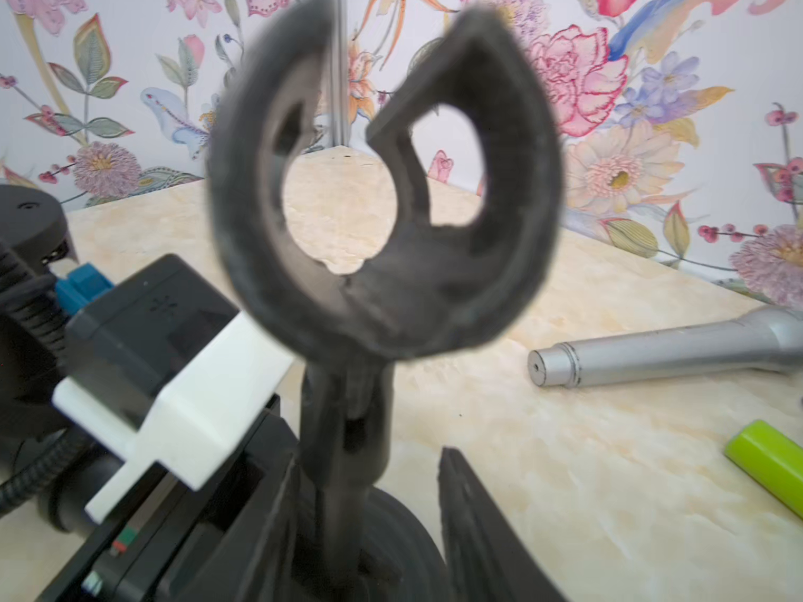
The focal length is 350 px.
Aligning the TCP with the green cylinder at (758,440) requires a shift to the right.
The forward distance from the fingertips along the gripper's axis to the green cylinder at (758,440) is 9.2 cm.
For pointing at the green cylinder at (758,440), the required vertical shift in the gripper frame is down.
